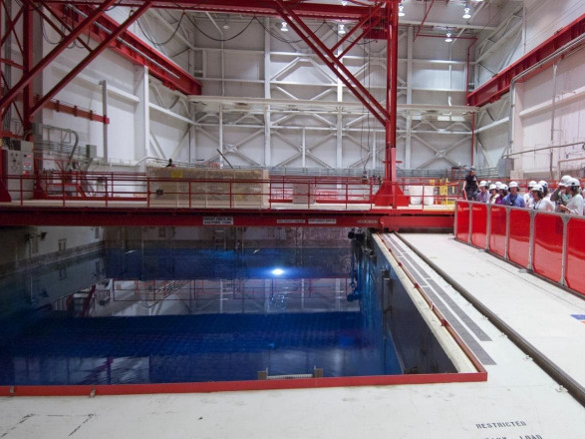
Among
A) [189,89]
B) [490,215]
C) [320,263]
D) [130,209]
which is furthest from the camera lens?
[189,89]

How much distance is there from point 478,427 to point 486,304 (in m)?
2.85

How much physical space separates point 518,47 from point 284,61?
1412cm

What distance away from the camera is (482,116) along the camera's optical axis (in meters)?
26.3

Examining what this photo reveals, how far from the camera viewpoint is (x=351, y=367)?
6.82 metres

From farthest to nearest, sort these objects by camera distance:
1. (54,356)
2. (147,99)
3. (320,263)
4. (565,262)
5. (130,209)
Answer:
(147,99)
(320,263)
(130,209)
(54,356)
(565,262)

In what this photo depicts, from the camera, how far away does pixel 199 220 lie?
1227 centimetres

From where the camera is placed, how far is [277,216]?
1247 cm

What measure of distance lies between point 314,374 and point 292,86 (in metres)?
25.7

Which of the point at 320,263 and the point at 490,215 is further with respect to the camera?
the point at 320,263

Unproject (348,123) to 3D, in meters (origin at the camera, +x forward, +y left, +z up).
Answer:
(27.30, -3.86, 6.66)

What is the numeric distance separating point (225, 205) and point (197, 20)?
1850cm

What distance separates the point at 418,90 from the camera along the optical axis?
2710 centimetres

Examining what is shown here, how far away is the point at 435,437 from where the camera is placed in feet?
8.28

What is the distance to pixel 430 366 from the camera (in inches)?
175

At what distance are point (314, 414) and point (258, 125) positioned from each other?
26.1m

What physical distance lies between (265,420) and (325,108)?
79.4ft

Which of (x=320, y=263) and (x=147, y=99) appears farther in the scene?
(x=147, y=99)

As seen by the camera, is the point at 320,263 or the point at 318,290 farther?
the point at 320,263

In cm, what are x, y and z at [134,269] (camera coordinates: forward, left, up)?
(1509, 601, -191)

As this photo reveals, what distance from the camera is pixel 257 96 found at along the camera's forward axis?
89.2ft

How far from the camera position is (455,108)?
25.2 metres

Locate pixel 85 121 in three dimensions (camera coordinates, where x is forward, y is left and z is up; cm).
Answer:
(1723, 896, 424)
